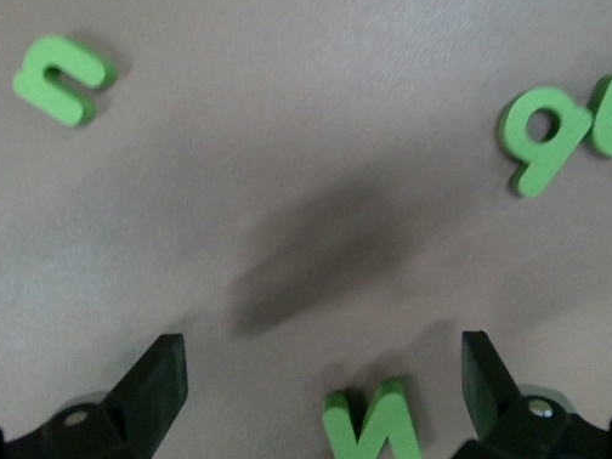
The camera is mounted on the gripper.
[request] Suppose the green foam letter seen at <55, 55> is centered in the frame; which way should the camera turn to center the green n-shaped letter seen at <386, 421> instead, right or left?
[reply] Right.
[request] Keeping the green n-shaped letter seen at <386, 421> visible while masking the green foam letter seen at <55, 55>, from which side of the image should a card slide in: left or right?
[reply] Left.
